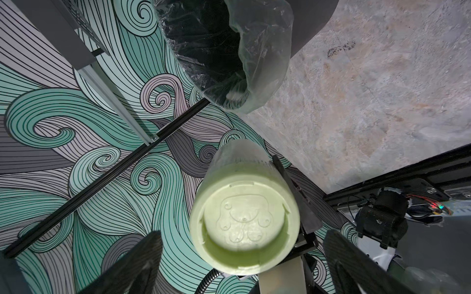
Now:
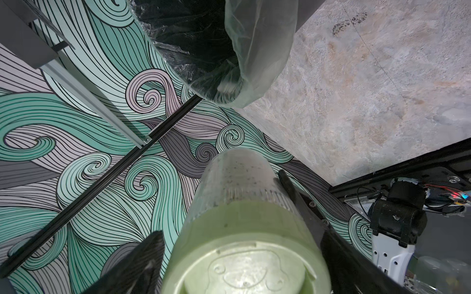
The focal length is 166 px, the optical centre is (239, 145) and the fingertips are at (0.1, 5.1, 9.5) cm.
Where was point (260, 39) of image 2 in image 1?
[263, 64]
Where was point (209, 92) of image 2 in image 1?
[219, 98]
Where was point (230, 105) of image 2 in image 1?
[237, 111]
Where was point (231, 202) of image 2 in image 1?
[239, 162]
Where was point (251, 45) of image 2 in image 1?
[256, 68]
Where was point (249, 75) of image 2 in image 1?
[253, 88]
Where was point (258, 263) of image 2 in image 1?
[253, 204]
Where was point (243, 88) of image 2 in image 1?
[248, 98]
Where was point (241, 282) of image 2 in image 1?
[241, 217]
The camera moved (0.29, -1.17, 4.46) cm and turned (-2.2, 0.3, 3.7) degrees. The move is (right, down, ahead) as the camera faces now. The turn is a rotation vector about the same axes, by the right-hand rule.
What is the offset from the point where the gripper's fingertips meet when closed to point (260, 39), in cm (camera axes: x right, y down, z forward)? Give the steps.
Same point in image 1: (263, 64)
Lens distortion: small
Without the rotation = (263, 64) rotated by (2.2, -0.3, -3.7) degrees = (257, 55)
Shift in y = 55 − 39 = 16 px
Pixels from centre = 55 − 145 = -90 px
Depth = (focal length × move down − pixels from centre × move ahead) / shift = (166 × (-1.17) − (-90) × 4.46) / 16 = (-194.22 − (-401.4)) / 16 = 207.18 / 16 = 12.9 cm
Right of the camera ≈ 1.6 cm
Down from the camera ≈ -7.7 cm
Offset = (right, down, depth) − fingertips = (1.6, -7.7, 12.9) − (0.1, 5.1, 9.5) = (1.5, -12.8, 3.4) cm
Is that point where the fingertips would close? no
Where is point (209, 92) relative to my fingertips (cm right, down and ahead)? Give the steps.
Same point in image 1: (219, 98)
Lens distortion: small
Without the rotation = (219, 98) rotated by (2.2, -0.3, -3.7) degrees = (215, 92)
Shift in x = 215 − 209 = 6 px, too small to triangulate
Depth by eye ≈ 26.2 cm
Right of the camera ≈ -4.7 cm
Down from the camera ≈ -7.8 cm
Offset = (right, down, depth) − fingertips = (-4.7, -7.8, 26.2) − (0.1, 5.1, 9.5) = (-4.8, -12.9, 16.7) cm
Is that point where the fingertips would close? no
